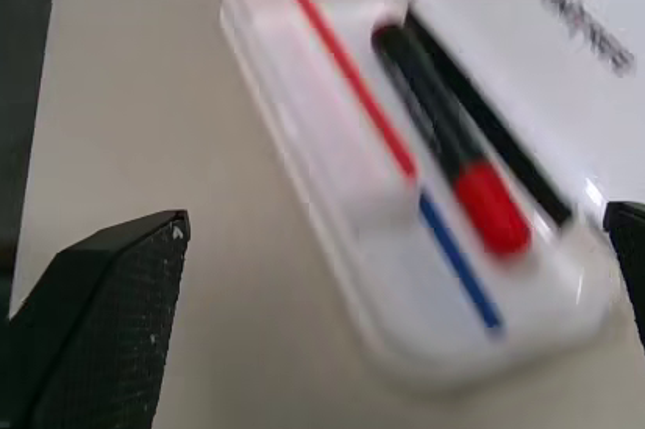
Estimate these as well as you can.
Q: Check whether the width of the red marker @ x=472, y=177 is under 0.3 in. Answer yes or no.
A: No.
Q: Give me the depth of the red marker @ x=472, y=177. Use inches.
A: Looks like 9.7 in.
